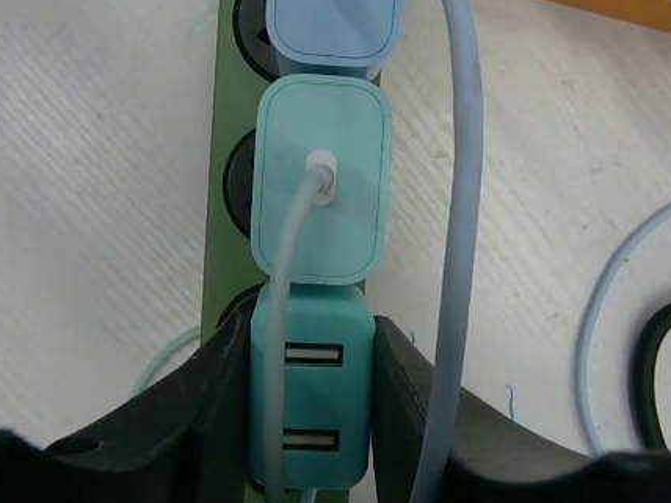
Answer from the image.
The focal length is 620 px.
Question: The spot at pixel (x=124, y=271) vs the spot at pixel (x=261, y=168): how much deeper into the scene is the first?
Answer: about 73 mm

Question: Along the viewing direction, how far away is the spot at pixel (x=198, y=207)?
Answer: about 199 mm

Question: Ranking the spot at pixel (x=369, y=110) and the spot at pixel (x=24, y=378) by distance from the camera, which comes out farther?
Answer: the spot at pixel (x=24, y=378)

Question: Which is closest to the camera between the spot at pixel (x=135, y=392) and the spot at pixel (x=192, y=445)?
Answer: the spot at pixel (x=192, y=445)

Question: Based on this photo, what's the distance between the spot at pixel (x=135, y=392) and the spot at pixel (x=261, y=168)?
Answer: about 112 mm

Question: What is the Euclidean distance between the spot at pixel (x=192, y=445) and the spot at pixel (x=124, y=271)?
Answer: about 134 mm

